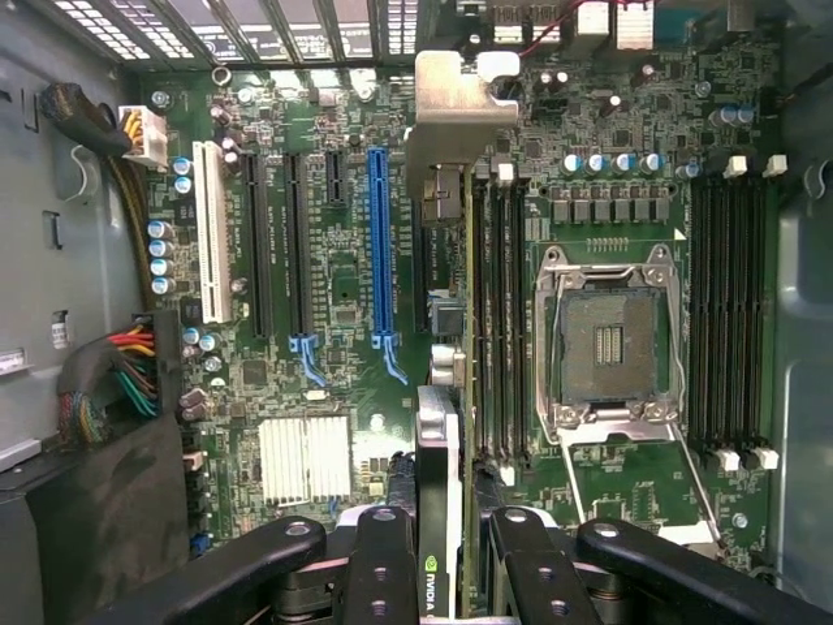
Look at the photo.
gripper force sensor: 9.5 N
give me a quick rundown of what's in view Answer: Looking down into an open computer case with a green circuit board full of slots and connectors. A black gripper reaches in from the bottom and has an NVIDIA-branded card upright between its fingers. Bundled cables run down the left side.
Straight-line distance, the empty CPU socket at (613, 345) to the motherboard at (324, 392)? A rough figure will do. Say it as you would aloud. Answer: fifteen centimetres
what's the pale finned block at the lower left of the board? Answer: It's a heatsink.
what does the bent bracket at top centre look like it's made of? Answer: Shiny sheet metal
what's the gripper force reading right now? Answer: 9.5 N
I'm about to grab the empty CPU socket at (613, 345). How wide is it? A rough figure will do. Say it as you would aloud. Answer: eight centimetres
